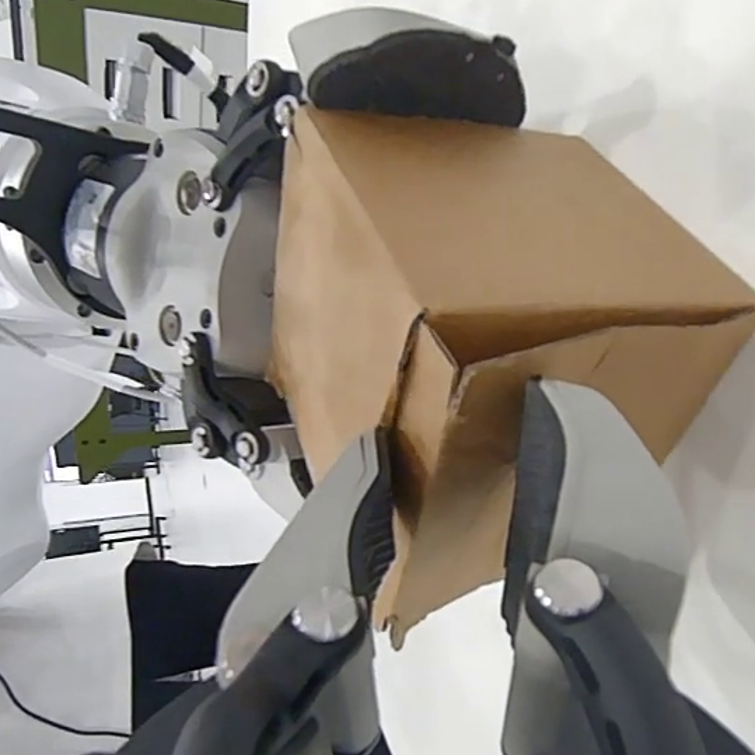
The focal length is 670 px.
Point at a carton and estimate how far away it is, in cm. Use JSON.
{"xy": [499, 243], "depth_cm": 12.8}
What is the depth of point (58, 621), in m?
0.77
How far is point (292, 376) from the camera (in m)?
0.17
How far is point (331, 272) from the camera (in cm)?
14.0
